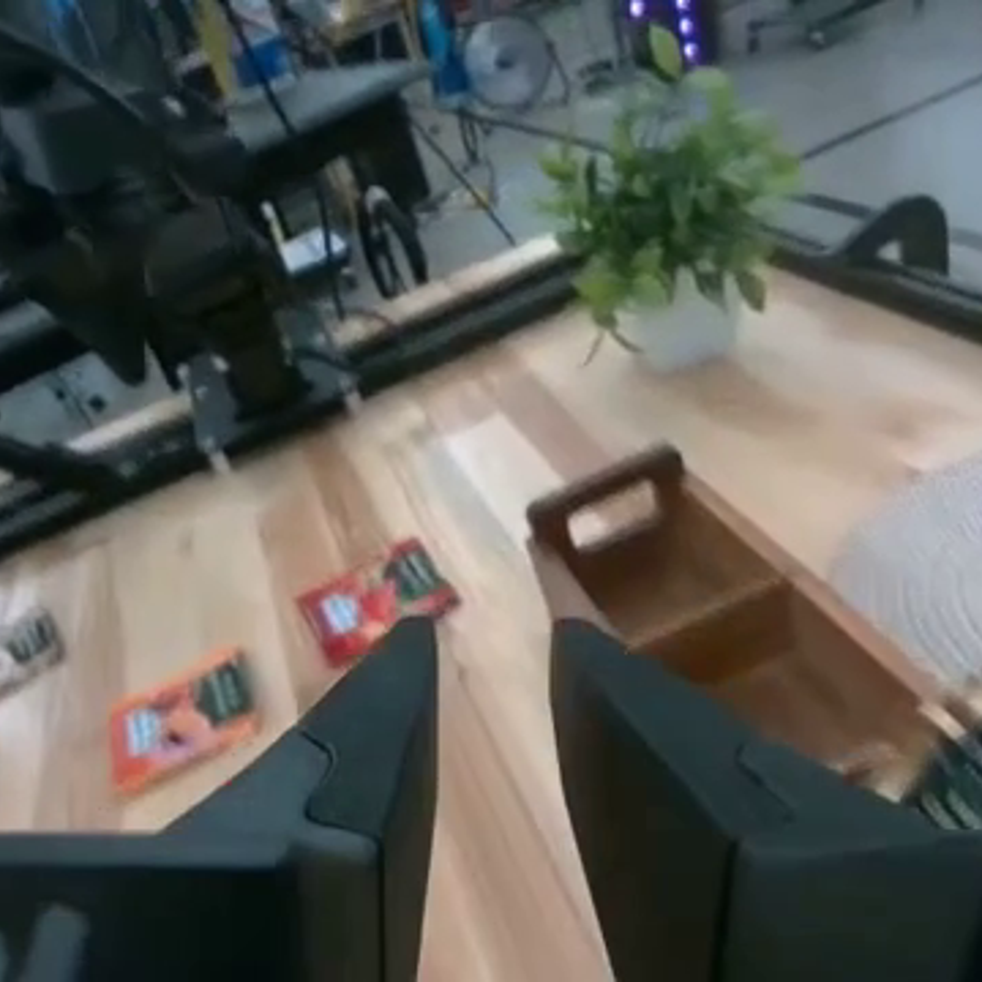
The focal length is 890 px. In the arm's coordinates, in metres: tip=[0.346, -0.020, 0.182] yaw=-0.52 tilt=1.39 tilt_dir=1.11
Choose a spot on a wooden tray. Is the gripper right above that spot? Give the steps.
Wooden tray: pixel (683, 582)
Going straight down, the gripper lands: below the picture
Error right in the picture: about 0.055 m
Error up in the picture: about 0.226 m
Picture right, in the arm's axes = (cos(yaw), sin(yaw)) = (cos(-0.52), sin(-0.52)) = (0.868, -0.497)
Picture up, in the arm's axes = (-sin(yaw), cos(yaw)) = (0.497, 0.868)
Move = error right * picture right + error up * picture up = 0.055 * (0.868, -0.497) + 0.226 * (0.497, 0.868) = (0.160, 0.169) m
Goal = tip + move = (0.346, -0.020) + (0.160, 0.169) = (0.506, 0.149) m
Distance to move = sqrt(0.160^2 + 0.169^2) = 0.233 m
Lined up (within 0.02 m)? 0.233 >= 0.02, so no
